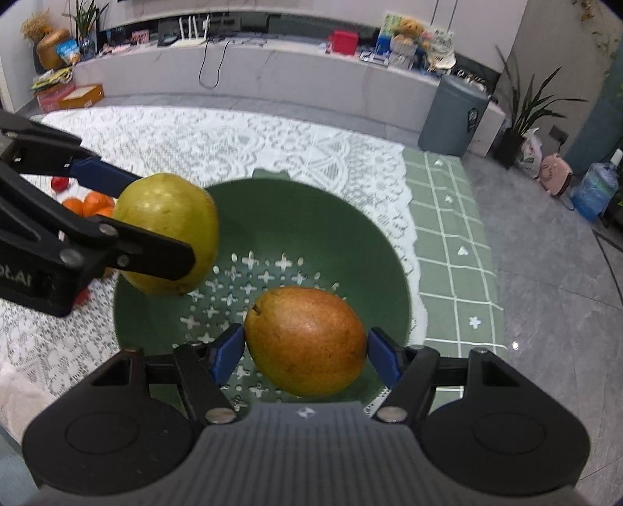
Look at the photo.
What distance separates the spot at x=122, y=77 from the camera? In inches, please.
The spot at x=122, y=77 sits about 52.4 inches away.
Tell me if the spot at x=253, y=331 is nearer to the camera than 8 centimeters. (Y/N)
N
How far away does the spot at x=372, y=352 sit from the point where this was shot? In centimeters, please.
13.1 centimeters or so.
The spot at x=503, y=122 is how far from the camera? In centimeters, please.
Somewhere near 127.9 centimeters.
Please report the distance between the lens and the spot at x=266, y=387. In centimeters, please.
It's roughly 21.7 centimeters from the lens.
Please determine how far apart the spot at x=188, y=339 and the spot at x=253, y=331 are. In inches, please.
approx 4.8 inches
